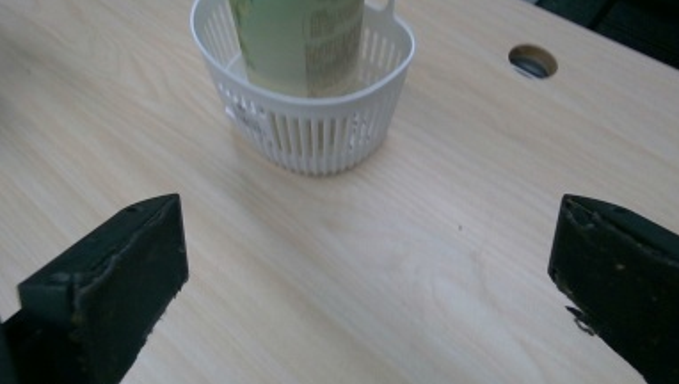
Input: Could you estimate how far pixel 251,326 is from the camera?
A. 14.7 inches
B. 10.5 inches
Output: B.
Input: Distance of pixel 335,336 from the lens?
A. 10.5 inches
B. 19.4 inches
Output: A.
Input: Camera distance of pixel 633,2?
A. 56.0 inches
B. 582.3 inches
C. 122.2 inches
D. 266.7 inches
Output: A.
Input: Quick one: depth of pixel 86,166?
A. 6.8 inches
B. 12.7 inches
C. 23.5 inches
D. 3.7 inches
Output: B.
Input: Report the depth value at pixel 100,31.
A. 15.6 inches
B. 8.4 inches
Output: A.
